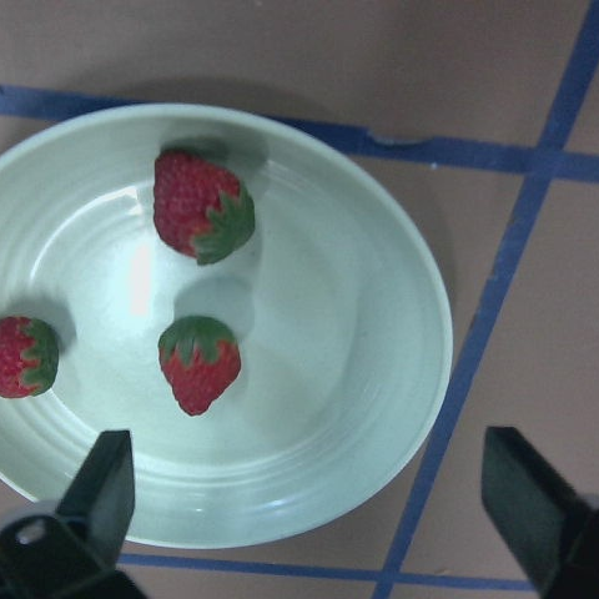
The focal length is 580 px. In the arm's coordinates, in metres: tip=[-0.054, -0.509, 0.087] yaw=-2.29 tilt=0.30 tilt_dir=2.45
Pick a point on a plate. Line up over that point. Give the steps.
Plate: pixel (333, 302)
Going straight down, the gripper lands at: (295, 304)
Gap right in the image ≈ 0.014 m
Gap up in the image ≈ 0.000 m
Image right, in the arm's axes = (cos(yaw), sin(yaw)) = (cos(-2.29), sin(-2.29)) = (-0.659, -0.752)
Image up, in the arm's axes = (-sin(yaw), cos(yaw)) = (0.752, -0.659)
Move = gap right × image right + gap up × image up = 0.014 × (-0.659, -0.752) + 0.000 × (0.752, -0.659) = (-0.009, -0.011) m
New position = tip + move = (-0.054, -0.509) + (-0.009, -0.011) = (-0.063, -0.520) m
Distance to move = √((-0.009)² + (-0.011)²) = 0.014 m
Lined up already (within 0.02 m)? 0.014 < 0.02, so yes
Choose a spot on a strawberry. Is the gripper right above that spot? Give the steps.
Strawberry: pixel (11, 358)
Going straight down, the gripper lands at: (295, 304)
Gap right in the image ≈ -0.104 m
Gap up in the image ≈ -0.009 m
Image right, in the arm's axes = (cos(yaw), sin(yaw)) = (cos(-2.29), sin(-2.29)) = (-0.659, -0.752)
Image up, in the arm's axes = (-sin(yaw), cos(yaw)) = (0.752, -0.659)
Move = gap right × image right + gap up × image up = -0.104 × (-0.659, -0.752) + (-0.009) × (0.752, -0.659) = (0.062, 0.084) m
New position = tip + move = (-0.054, -0.509) + (0.062, 0.084) = (0.008, -0.425) m
Distance to move = √(0.062² + 0.084²) = 0.104 m
Lined up (within 0.02 m)? 0.104 ≥ 0.02, so no
